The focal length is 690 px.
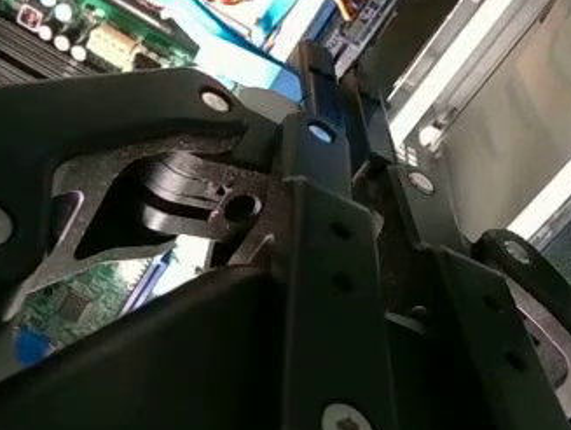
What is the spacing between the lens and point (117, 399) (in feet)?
0.223

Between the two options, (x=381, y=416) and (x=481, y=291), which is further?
(x=481, y=291)

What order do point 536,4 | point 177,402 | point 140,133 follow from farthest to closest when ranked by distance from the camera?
point 536,4, point 140,133, point 177,402

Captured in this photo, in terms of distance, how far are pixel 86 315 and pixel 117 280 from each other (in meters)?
0.038

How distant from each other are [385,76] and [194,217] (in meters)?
0.093

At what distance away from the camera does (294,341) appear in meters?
0.074

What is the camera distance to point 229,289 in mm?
88

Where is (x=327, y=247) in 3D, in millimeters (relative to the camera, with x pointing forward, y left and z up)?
(90, -5, -4)

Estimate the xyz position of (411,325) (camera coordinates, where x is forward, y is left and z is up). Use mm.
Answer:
(96, -17, -15)

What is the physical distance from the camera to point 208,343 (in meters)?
0.079

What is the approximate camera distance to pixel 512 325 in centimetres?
9.4

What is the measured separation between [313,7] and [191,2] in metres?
0.046

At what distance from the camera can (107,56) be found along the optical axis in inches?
13.09

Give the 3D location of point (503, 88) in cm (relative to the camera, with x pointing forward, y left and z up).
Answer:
(31.3, -10.0, 5.8)

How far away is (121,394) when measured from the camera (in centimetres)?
6.9

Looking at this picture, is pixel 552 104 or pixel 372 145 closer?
pixel 372 145

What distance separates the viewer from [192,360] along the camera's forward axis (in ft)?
0.249

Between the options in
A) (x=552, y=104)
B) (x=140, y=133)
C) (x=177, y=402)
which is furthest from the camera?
(x=552, y=104)

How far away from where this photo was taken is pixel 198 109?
10.7 centimetres

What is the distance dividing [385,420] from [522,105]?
23.7 cm

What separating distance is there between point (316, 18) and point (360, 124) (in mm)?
58

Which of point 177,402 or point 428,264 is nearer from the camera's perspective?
point 177,402

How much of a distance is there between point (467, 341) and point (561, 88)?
0.194 m
